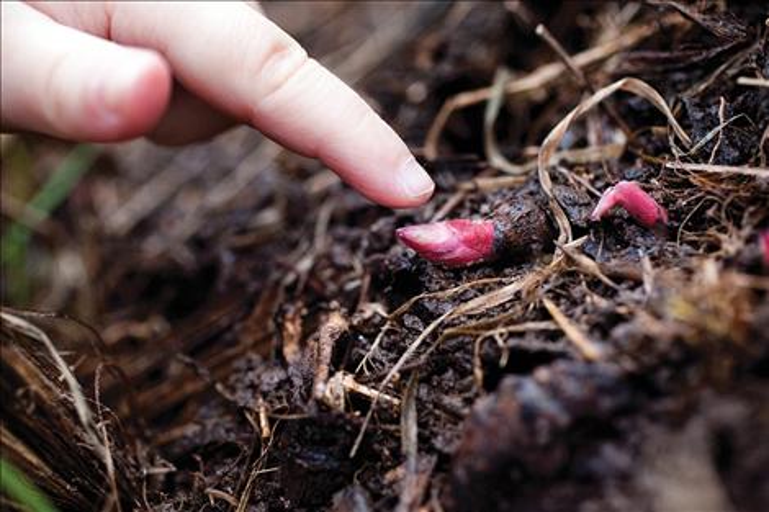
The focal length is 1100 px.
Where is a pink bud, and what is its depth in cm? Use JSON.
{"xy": [452, 241], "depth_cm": 19.9}
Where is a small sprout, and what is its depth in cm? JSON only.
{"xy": [481, 236], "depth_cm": 19.9}
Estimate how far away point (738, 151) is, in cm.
19.9
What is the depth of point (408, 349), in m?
0.190
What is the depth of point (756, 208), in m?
0.180
